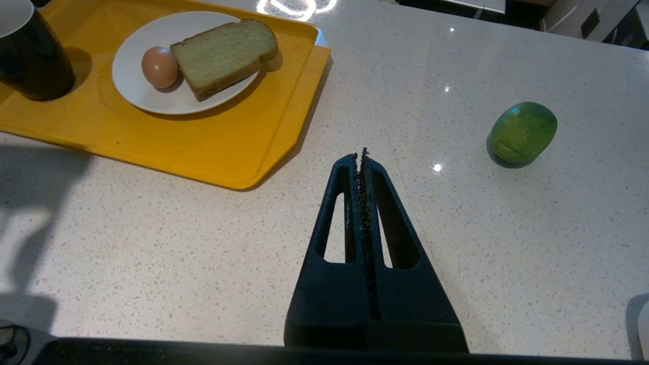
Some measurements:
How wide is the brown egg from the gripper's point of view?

1.8 inches.

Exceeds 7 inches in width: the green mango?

No.

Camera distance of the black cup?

15.3 inches.

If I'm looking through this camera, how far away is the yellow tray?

16.2 inches.

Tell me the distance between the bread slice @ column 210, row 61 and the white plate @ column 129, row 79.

4.5 inches.

